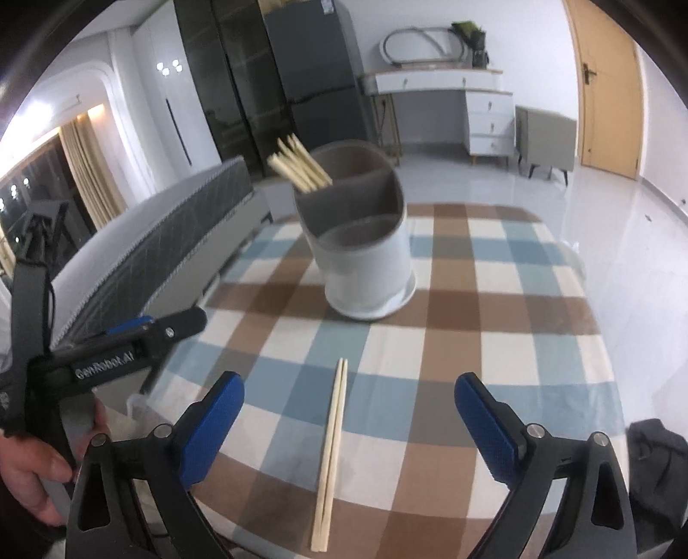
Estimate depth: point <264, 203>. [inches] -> It's about 46.2 inches away.
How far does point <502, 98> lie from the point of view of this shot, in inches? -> Around 44.6 inches.
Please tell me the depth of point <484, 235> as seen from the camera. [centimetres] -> That's 38.2 centimetres.
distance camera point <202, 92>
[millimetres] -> Estimated at 1431 millimetres.
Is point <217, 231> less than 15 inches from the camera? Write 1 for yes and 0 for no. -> 0
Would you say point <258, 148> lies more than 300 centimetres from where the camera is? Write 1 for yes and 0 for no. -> 0
